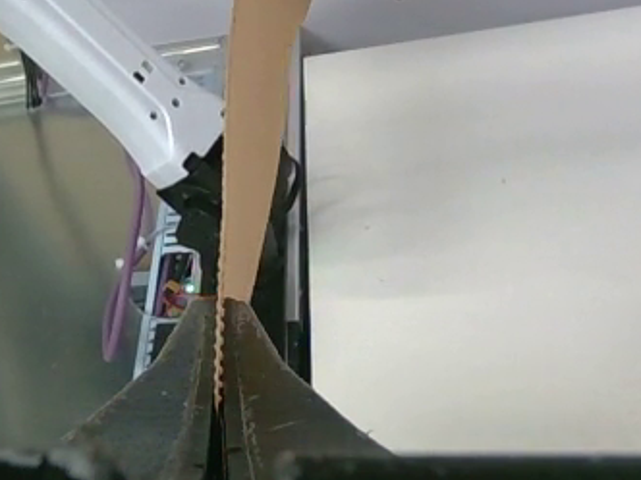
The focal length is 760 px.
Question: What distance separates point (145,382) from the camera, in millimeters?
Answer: 97mm

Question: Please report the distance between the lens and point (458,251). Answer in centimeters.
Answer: 60.9cm

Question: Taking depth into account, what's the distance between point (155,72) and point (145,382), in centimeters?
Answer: 42.0cm

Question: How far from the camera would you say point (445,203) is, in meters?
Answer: 0.641m

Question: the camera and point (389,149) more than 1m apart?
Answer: Nope

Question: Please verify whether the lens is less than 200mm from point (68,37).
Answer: Nope

